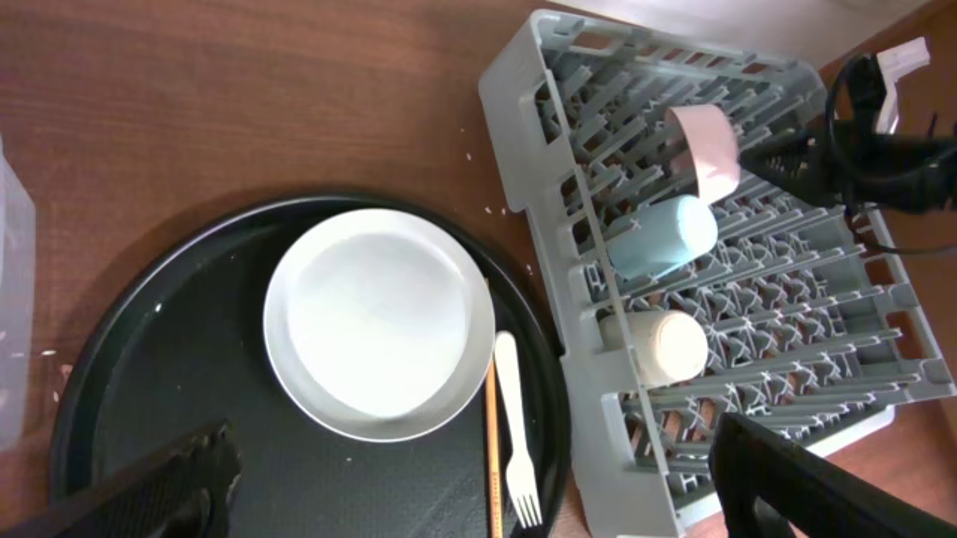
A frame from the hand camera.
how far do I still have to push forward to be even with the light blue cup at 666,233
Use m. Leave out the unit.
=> 0.346
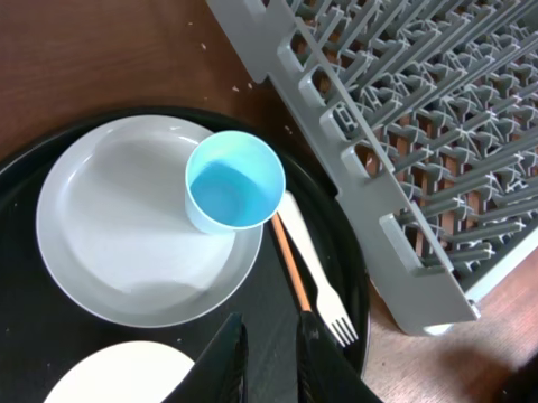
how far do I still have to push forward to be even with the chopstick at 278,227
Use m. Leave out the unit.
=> 0.243
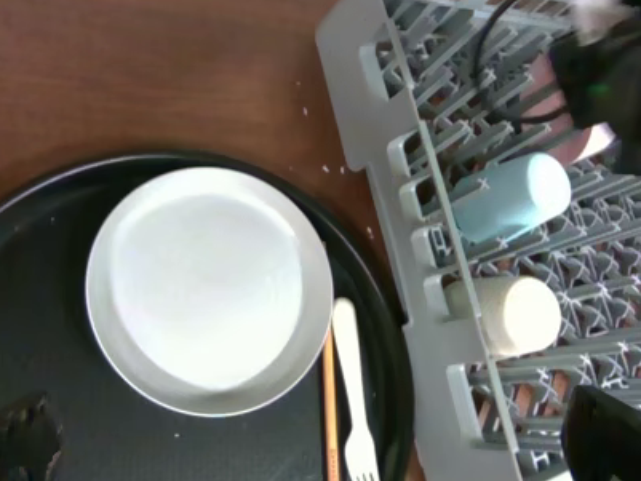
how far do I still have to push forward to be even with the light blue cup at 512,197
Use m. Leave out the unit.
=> 0.346
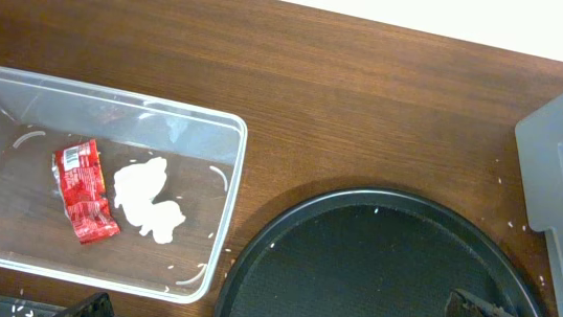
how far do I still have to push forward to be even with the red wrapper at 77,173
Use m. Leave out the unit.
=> 0.287
